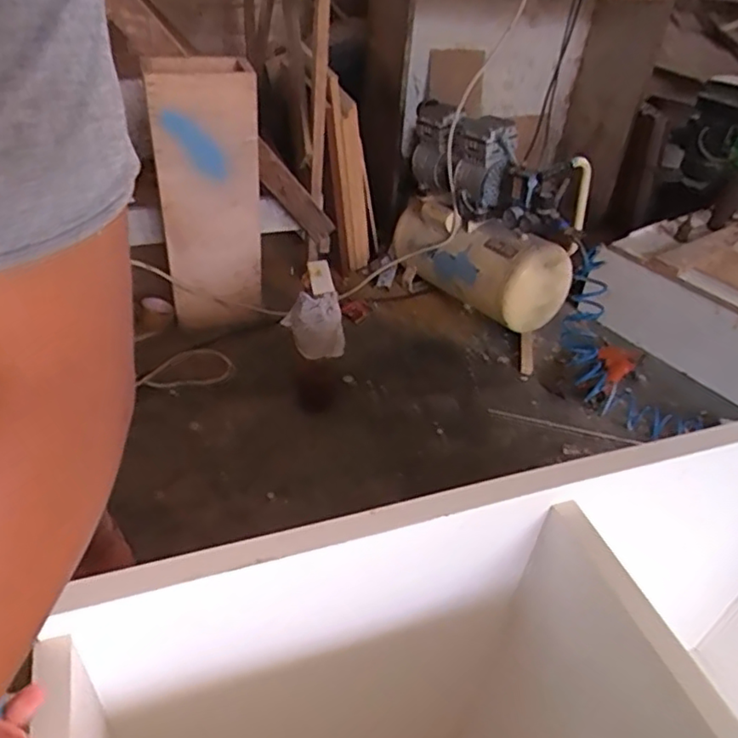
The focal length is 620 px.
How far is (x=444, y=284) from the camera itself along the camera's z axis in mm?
1714

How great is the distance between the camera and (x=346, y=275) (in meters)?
1.879

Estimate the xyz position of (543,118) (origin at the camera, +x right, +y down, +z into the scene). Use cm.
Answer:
(57.2, -82.0, 204.0)

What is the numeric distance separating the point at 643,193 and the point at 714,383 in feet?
2.790

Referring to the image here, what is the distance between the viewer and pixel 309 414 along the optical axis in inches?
54.60

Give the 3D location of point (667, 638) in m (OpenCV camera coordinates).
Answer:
(0.211, 0.191, 0.442)

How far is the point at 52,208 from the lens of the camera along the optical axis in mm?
197

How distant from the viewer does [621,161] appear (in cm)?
214.6

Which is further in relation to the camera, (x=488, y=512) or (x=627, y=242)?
(x=627, y=242)

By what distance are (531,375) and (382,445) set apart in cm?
48.3

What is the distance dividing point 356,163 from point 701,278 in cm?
97.3

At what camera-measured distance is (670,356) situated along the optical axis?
5.531 feet

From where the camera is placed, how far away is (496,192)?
156.7 cm

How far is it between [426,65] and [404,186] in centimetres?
42.9

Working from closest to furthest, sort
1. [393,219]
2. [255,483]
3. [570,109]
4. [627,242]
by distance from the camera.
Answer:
[255,483]
[627,242]
[393,219]
[570,109]

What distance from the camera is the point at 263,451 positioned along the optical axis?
128.8 centimetres

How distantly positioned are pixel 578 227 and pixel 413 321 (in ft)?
1.652

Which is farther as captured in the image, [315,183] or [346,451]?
[315,183]

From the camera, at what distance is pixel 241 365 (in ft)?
4.876

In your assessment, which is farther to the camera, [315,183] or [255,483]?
[315,183]

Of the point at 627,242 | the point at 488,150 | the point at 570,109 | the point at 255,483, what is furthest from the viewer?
the point at 570,109

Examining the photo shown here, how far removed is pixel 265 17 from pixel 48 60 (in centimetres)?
214.0

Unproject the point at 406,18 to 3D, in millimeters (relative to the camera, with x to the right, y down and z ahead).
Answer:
(103, -956, 1698)
